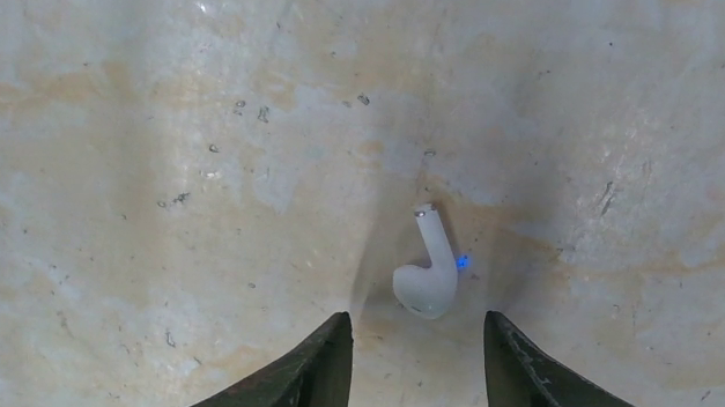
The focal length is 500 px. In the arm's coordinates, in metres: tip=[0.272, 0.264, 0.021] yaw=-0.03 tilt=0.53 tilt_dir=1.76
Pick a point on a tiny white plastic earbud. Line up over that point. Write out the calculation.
Tiny white plastic earbud: pixel (426, 286)
Where the gripper would land: (421, 311)
Gap right in the picture ≈ 0.002 m
Gap up in the picture ≈ 0.009 m
Picture right, in the arm's axes = (cos(yaw), sin(yaw)) = (cos(-0.03), sin(-0.03)) = (1.000, -0.030)
Picture up, in the arm's axes = (-sin(yaw), cos(yaw)) = (0.030, 1.000)
Move = gap right * picture right + gap up * picture up = 0.002 * (1.000, -0.030) + 0.009 * (0.030, 1.000) = (0.002, 0.009) m
Target = tip + move = (0.272, 0.264) + (0.002, 0.009) = (0.274, 0.273) m
Distance to move = sqrt(0.002^2 + 0.009^2) = 0.009 m
Lined up to begin with (within 0.02 m)? 0.009 < 0.02, so yes
